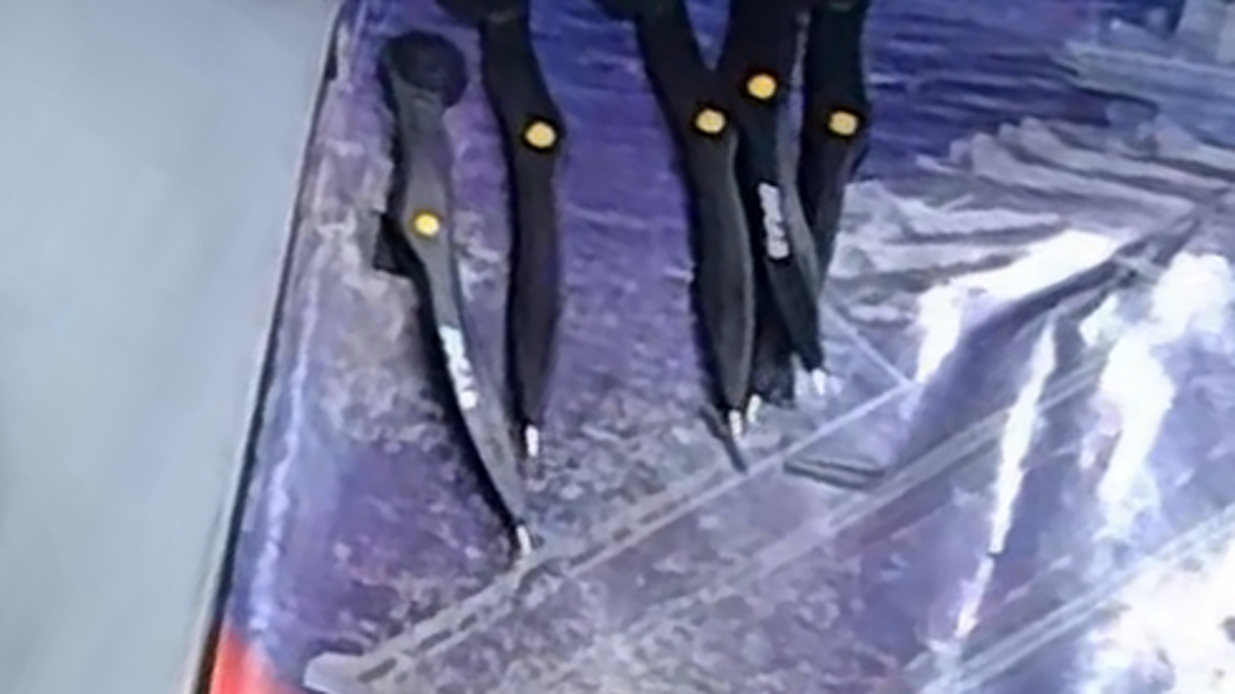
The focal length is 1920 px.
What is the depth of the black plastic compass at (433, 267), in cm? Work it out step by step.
Endpoints: (443, 36), (519, 556)
True size ≈ 10.3 cm
Apparent size = √((519 − 443)² + (556 − 36)²) = 526 px
Distance = focal length × true size / apparent size = 1920 × 10.3 / 526 = 37.6 cm
